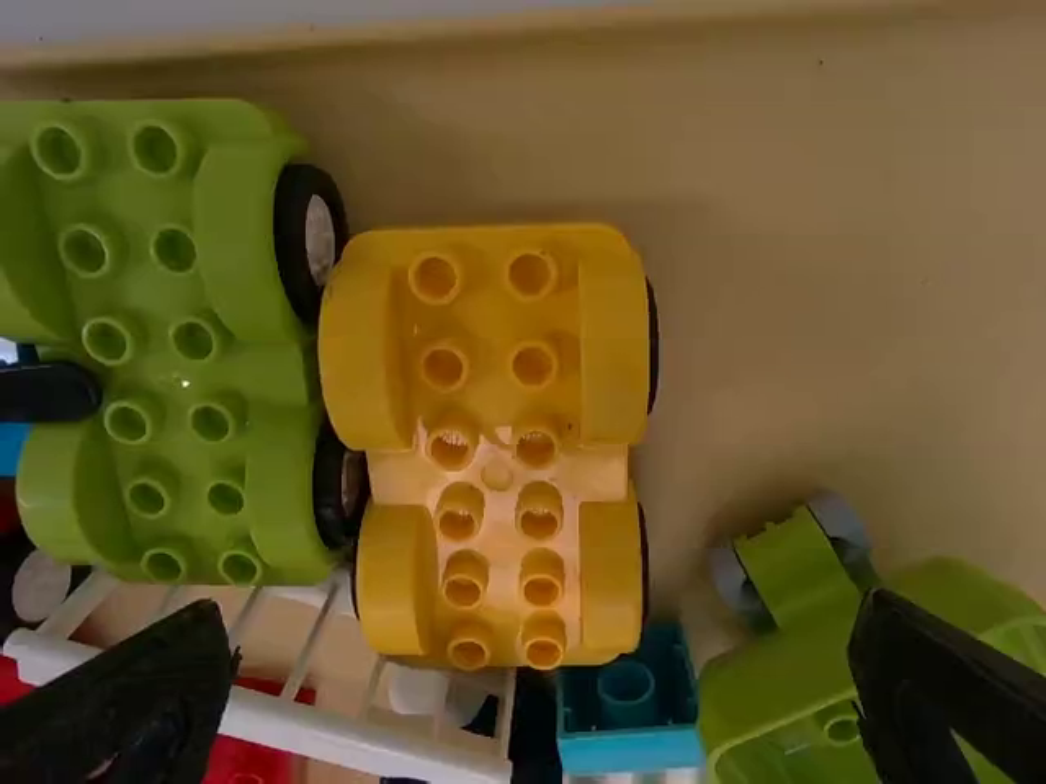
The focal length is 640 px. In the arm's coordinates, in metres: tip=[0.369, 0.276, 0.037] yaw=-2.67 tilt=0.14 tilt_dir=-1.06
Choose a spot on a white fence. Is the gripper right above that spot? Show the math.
White fence: pixel (352, 732)
Spot straight below the gripper: (540, 521)
Gap right in the image: about -0.037 m
Gap up in the image: about -0.038 m
Image right, in the arm's axes = (cos(yaw), sin(yaw)) = (cos(-2.67), sin(-2.67)) = (-0.891, -0.454)
Image up, in the arm's axes = (-sin(yaw), cos(yaw)) = (0.454, -0.891)
Move = gap right * image right + gap up * image up = -0.037 * (-0.891, -0.454) + (-0.038) * (0.454, -0.891) = (0.016, 0.051) m
New position = tip + move = (0.369, 0.276) + (0.016, 0.051) = (0.385, 0.327) m
Length of the move = sqrt(0.016^2 + 0.051^2) = 0.053 m
Lined up (within 0.02 m)? 0.053 >= 0.02, so no
